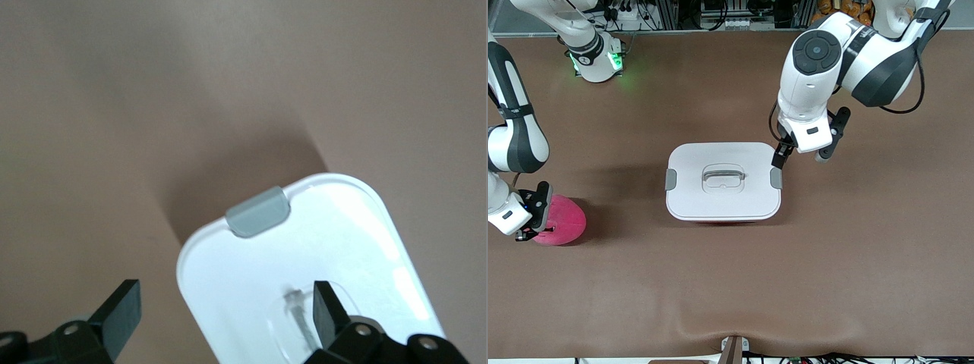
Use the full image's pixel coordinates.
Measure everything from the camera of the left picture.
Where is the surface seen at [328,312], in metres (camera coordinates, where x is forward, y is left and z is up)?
(0.121, -0.034, -0.053)

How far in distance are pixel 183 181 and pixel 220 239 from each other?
0.583 feet

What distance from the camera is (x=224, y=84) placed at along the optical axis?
43.3 cm

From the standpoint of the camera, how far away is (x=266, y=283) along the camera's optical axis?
0.315 metres

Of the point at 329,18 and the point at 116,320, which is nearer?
the point at 116,320

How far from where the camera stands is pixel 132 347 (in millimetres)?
509

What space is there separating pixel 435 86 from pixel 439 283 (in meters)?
0.303

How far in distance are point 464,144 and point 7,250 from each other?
74.6cm

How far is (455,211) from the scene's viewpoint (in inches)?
17.54

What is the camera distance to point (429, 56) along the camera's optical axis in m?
0.413

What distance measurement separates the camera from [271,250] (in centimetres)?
30.8

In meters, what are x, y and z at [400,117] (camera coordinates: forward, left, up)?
(0.428, -0.228, 0.100)

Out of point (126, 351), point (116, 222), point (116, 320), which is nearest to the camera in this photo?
point (116, 320)

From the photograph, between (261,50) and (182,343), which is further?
(182,343)

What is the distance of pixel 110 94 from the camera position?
44.3 centimetres

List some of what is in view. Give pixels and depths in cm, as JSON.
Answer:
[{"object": "clip", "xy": [258, 213], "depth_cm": 29.8}, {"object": "lid", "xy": [342, 228], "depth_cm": 30.1}]

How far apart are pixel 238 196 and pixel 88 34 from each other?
0.327 m

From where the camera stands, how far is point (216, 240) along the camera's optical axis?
1.012 ft
